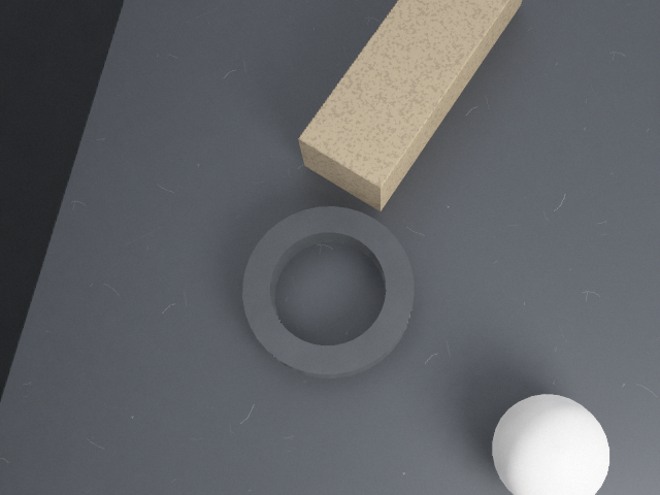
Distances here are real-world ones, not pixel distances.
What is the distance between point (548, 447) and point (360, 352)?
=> approx. 12.7 cm
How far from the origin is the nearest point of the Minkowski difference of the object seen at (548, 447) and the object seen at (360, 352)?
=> approx. 7.9 cm
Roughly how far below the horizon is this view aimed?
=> approx. 74°
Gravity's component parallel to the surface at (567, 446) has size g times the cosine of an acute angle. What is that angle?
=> approx. 82°
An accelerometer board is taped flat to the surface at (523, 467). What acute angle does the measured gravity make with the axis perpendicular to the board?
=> approx. 43°
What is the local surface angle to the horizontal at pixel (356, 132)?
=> approx. 0°
